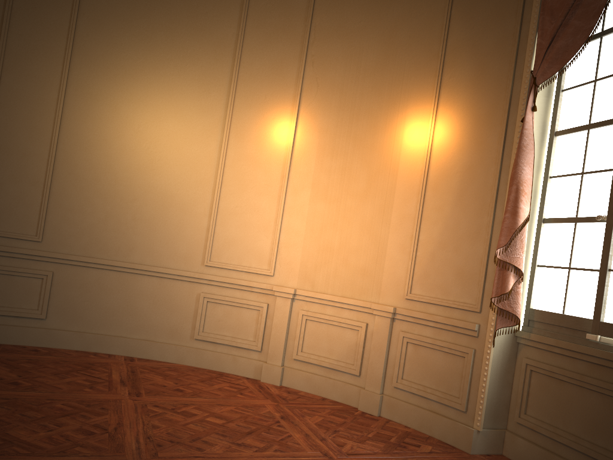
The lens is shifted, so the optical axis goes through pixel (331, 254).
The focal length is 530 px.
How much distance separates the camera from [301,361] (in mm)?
4794

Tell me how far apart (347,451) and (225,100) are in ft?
11.4

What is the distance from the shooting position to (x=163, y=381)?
14.4 ft

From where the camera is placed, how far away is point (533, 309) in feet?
12.1

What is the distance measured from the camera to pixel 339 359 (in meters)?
4.61

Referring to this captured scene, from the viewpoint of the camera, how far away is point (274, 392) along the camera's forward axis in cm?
454

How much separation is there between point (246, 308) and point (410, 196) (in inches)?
73.8

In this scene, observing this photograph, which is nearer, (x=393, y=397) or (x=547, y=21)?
(x=547, y=21)

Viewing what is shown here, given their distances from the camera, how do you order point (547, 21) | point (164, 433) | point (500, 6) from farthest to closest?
point (500, 6) > point (547, 21) > point (164, 433)

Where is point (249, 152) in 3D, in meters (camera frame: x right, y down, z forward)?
(-0.78, -0.98, 5.10)

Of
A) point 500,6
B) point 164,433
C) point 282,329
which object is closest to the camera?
point 164,433

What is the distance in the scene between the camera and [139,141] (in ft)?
16.9

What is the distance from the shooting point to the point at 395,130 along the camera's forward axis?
4.52 m

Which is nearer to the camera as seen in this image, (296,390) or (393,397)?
(393,397)

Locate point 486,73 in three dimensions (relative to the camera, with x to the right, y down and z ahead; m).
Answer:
(1.18, -1.36, 4.00)

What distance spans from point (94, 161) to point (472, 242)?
11.8 feet

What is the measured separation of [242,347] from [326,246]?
49.8 inches

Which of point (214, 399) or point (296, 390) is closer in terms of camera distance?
point (214, 399)

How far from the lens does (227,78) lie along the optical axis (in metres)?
5.16

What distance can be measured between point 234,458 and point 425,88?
10.4 feet

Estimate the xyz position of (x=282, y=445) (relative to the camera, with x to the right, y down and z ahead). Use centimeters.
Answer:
(-30, 118, 329)

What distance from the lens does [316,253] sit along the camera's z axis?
481 cm

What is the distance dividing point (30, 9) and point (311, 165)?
115 inches
